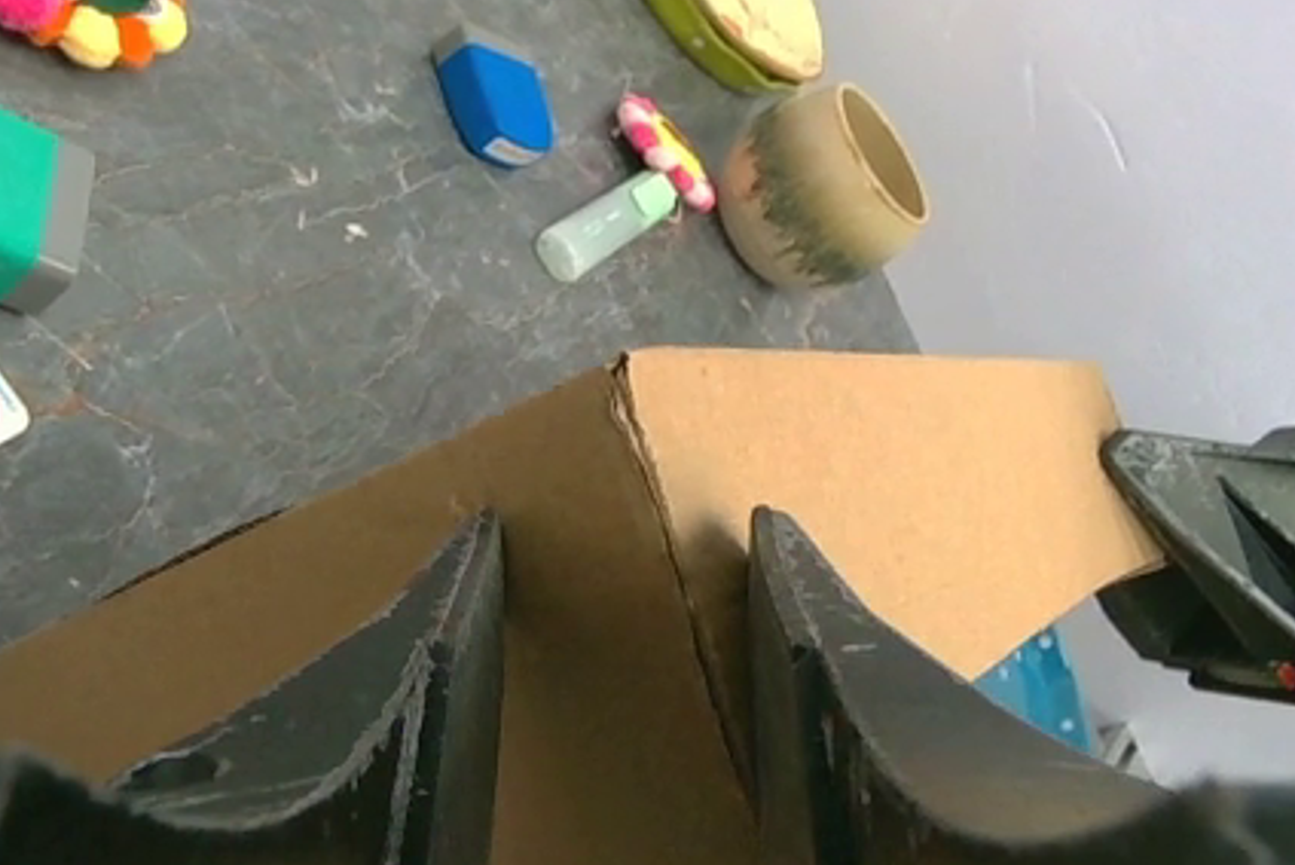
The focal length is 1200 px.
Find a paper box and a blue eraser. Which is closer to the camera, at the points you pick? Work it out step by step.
Paper box: pixel (948, 484), depth ≈ 22.2 cm
Blue eraser: pixel (493, 87), depth ≈ 47.4 cm
Comparison: 22.2 < 47.4
Closer to the camera: paper box
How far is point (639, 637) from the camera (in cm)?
14.0
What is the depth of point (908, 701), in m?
0.09
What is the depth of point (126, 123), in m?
0.34
